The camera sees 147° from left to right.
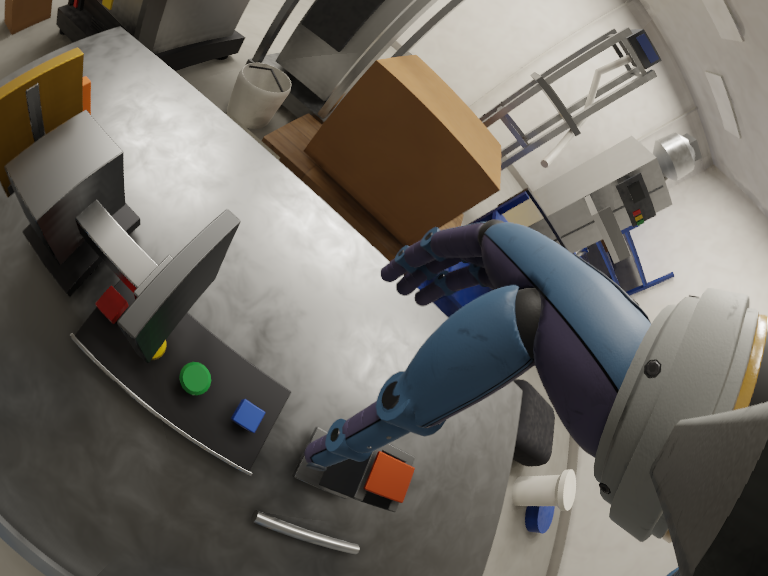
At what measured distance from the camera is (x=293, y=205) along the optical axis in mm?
538

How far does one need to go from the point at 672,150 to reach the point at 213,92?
374.4cm

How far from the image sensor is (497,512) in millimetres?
587

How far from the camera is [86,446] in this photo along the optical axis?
196mm

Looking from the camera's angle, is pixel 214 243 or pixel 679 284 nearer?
pixel 214 243

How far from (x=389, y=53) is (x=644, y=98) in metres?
4.53

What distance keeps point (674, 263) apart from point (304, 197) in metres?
5.39

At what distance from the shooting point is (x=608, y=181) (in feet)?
6.60

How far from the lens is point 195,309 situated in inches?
14.28

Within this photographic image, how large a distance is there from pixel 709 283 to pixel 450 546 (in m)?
4.91

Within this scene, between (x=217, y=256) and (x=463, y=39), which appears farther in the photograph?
(x=463, y=39)

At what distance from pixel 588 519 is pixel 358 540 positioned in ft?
12.10

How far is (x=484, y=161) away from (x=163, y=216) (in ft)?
4.90

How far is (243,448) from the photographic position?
0.31 m

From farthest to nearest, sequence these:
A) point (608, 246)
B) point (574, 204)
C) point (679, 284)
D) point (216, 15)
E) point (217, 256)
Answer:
1. point (679, 284)
2. point (574, 204)
3. point (608, 246)
4. point (216, 15)
5. point (217, 256)

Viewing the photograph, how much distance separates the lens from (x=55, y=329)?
0.699 feet

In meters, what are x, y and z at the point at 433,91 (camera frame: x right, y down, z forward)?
(0.279, -1.108, 1.426)

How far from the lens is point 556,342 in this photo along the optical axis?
0.07 m

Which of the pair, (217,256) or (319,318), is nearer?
(217,256)

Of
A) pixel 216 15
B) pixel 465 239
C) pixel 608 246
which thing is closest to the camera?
pixel 465 239

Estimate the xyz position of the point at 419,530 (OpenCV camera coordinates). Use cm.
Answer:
(6.8, 46.7, 44.3)

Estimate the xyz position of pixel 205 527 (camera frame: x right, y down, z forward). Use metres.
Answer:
(-0.232, 0.312, 0.252)

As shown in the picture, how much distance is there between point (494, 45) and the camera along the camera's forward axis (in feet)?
11.82
